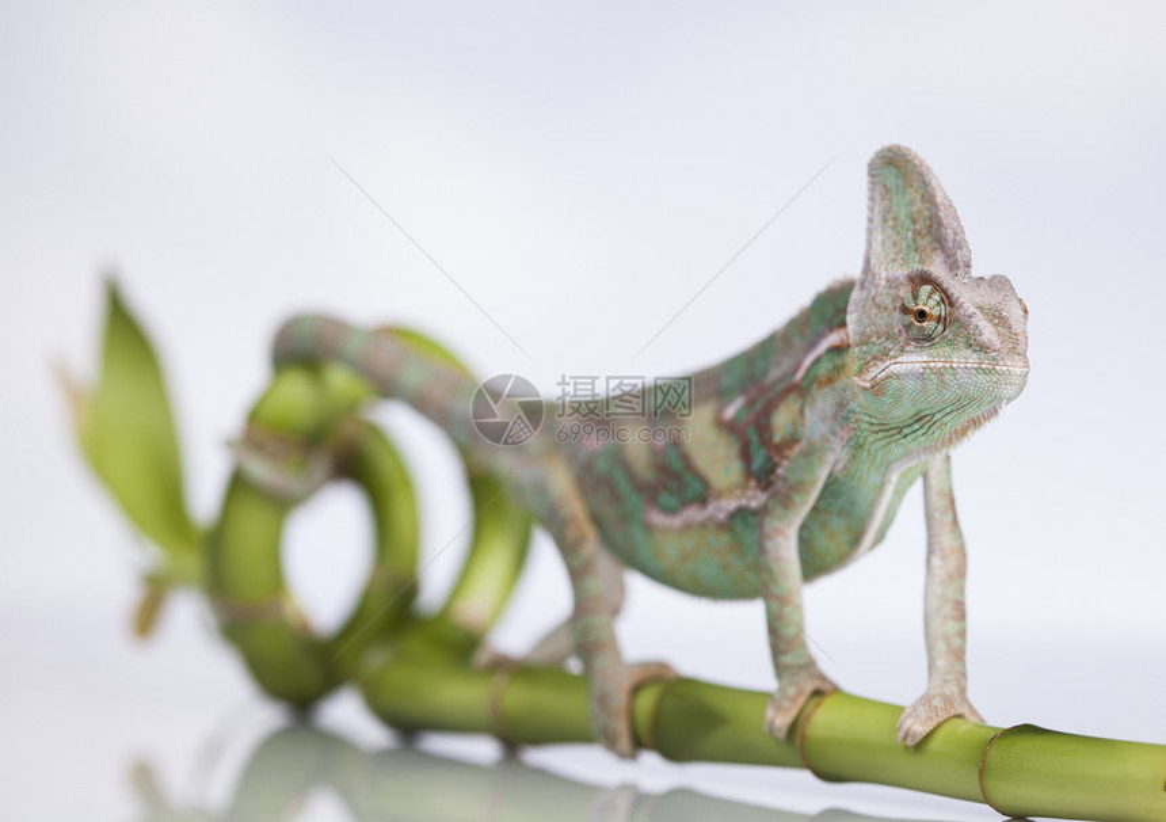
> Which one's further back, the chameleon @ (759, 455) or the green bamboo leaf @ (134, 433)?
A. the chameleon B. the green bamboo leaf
B
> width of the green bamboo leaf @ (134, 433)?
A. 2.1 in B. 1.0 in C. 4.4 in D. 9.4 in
B
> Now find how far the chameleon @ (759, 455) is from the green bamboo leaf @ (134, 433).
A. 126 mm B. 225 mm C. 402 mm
B
